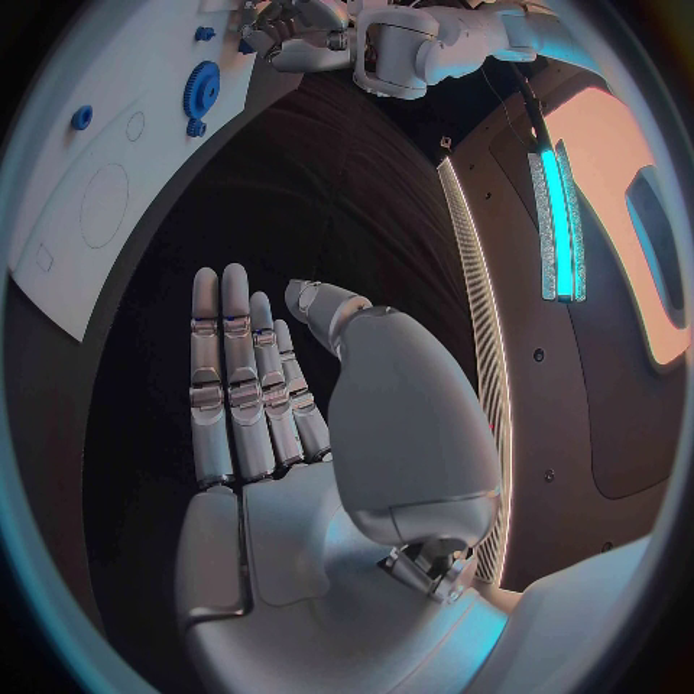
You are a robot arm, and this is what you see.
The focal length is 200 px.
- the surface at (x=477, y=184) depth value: 142 centimeters
